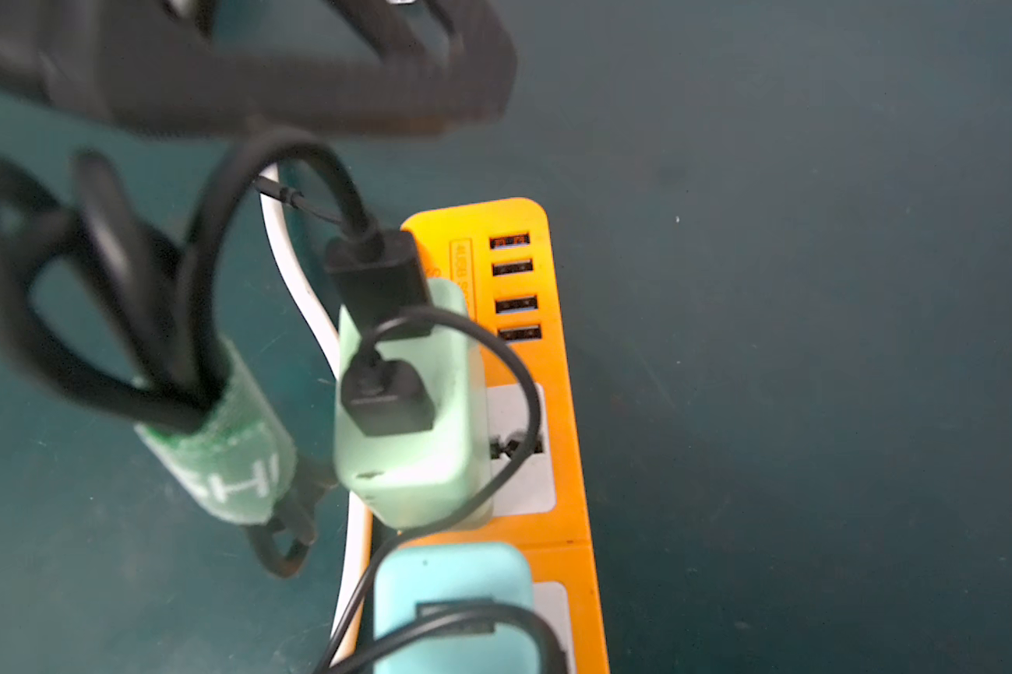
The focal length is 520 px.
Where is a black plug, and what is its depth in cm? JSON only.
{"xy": [386, 398], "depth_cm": 9.7}
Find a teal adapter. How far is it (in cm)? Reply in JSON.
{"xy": [412, 473], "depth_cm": 10.1}
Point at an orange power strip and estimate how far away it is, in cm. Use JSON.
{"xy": [484, 243], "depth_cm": 15.5}
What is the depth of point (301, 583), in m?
0.176
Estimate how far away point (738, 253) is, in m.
0.194
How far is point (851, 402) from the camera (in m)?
0.168
